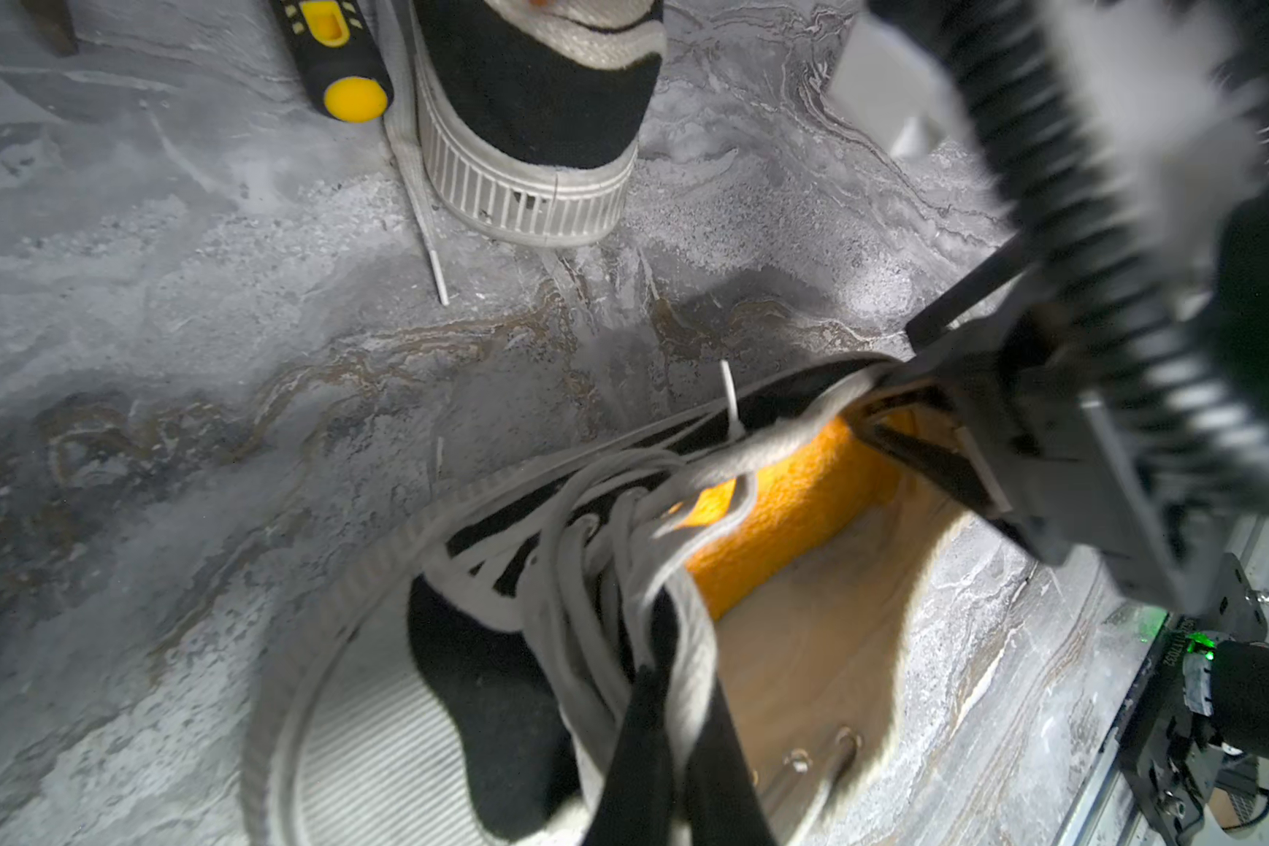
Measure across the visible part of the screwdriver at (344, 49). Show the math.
Real size ≈ 2.5 cm
Edges: (297, 69), (374, 38)
Apparent size = √((374 - 297)² + (69 - 38)²) = 83 px
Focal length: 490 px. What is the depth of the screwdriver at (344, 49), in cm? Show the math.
Depth = focal length × real size / apparent size = 490 × 2.5 / 83 = 14.8 cm
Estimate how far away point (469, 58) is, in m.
0.14
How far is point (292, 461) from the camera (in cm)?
15.4
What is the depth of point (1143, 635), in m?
0.33
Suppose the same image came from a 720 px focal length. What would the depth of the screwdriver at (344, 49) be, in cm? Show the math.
Depth = focal length × real size / apparent size = 720 × 2.5 / 83 = 21.7 cm
